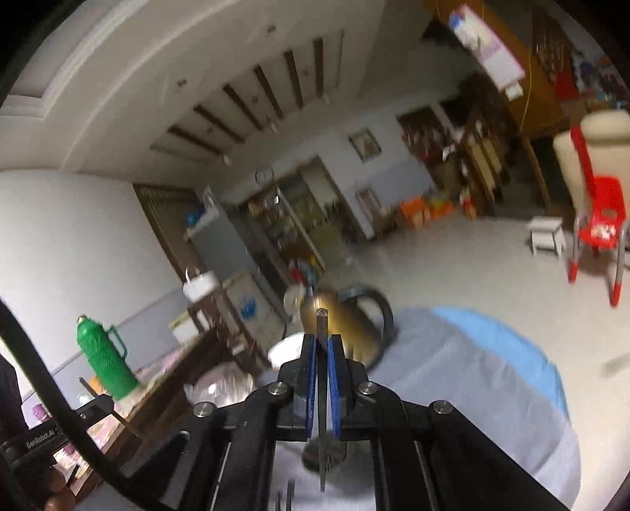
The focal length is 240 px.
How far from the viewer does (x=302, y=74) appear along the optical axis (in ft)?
7.84

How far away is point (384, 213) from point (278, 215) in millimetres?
2081

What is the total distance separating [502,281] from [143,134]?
341.4 centimetres

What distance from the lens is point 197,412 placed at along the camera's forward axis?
0.219 feet

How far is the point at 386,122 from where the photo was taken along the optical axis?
13.199ft

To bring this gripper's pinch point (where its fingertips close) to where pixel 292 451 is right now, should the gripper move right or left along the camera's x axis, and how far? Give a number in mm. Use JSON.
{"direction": "left", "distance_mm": 55}

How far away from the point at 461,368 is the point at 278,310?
275.1 centimetres

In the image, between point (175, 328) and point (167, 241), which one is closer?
point (175, 328)

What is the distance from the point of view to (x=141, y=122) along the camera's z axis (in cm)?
145.7

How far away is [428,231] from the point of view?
335.6 cm

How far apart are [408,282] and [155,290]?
8.153 feet

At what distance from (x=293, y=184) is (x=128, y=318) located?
4.07 meters

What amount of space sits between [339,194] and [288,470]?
4602 mm

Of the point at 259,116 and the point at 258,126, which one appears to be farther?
the point at 258,126

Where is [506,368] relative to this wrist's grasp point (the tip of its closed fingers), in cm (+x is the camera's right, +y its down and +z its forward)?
(30.6, 11.4, 15.8)

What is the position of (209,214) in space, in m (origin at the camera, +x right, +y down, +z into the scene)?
(-1.405, -0.803, 2.816)

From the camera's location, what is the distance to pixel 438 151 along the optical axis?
13.467 feet

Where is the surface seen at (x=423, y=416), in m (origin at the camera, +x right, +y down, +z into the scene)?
(0.036, 0.048, 0.067)

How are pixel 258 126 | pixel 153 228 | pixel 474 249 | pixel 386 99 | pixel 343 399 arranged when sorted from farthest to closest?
1. pixel 386 99
2. pixel 258 126
3. pixel 153 228
4. pixel 474 249
5. pixel 343 399

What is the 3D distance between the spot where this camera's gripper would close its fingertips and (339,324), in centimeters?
37.2

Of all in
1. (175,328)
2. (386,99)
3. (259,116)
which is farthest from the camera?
(386,99)

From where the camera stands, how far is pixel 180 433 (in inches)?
2.31

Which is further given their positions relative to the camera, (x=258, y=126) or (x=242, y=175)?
(x=242, y=175)

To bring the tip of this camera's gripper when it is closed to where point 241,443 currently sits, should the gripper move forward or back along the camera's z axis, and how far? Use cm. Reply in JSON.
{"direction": "back", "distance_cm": 7.3}

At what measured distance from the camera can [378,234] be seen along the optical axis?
176.56 inches

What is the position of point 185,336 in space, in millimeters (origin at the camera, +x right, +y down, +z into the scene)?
(-1100, 491, 1740)

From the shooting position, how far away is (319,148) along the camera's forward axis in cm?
424.2
